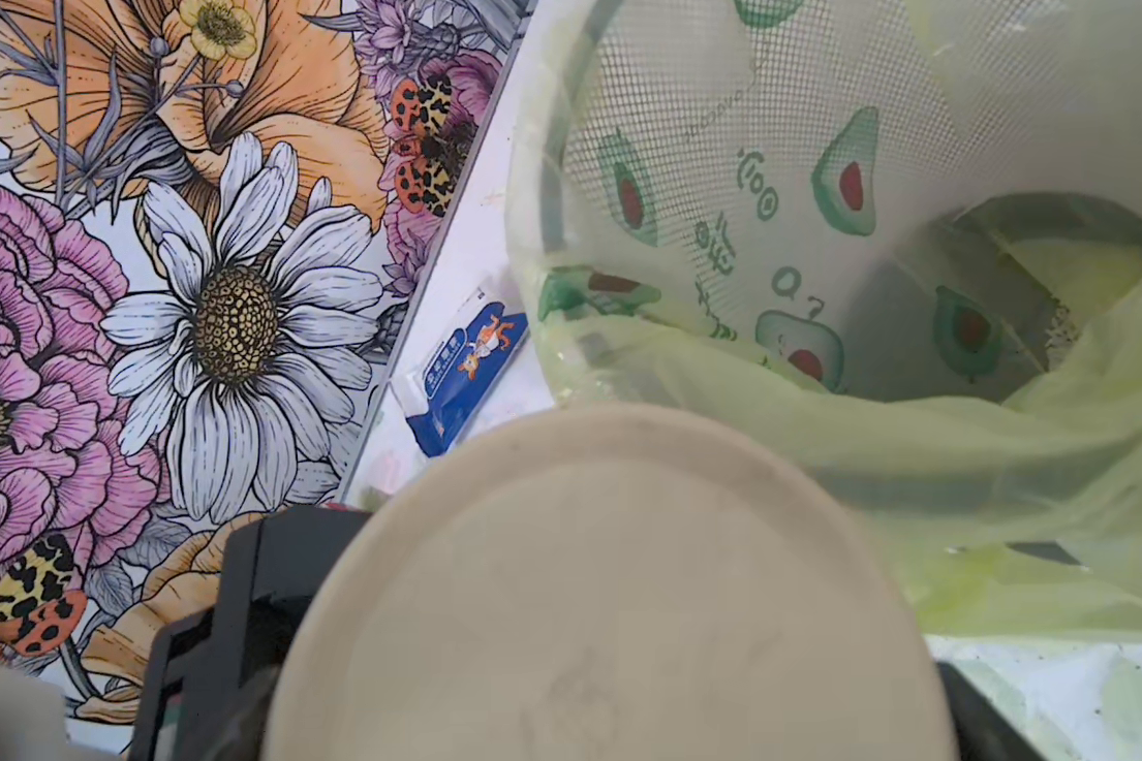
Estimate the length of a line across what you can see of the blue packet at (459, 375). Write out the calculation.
True size ~ 13.2 cm
Opposite edges: (416, 439), (505, 311)
Size in the image = sqrt((505 - 416)**2 + (439 - 311)**2) = 156 px
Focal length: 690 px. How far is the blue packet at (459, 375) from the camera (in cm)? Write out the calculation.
Depth = focal length * true size / size in the image = 690 * 13.2 / 156 = 58.4 cm
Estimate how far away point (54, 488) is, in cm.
54.7
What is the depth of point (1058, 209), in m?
0.38
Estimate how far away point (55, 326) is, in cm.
53.3
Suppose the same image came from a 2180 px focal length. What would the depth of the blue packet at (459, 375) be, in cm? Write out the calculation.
Depth = focal length * true size / size in the image = 2180 * 13.2 / 156 = 184.5 cm
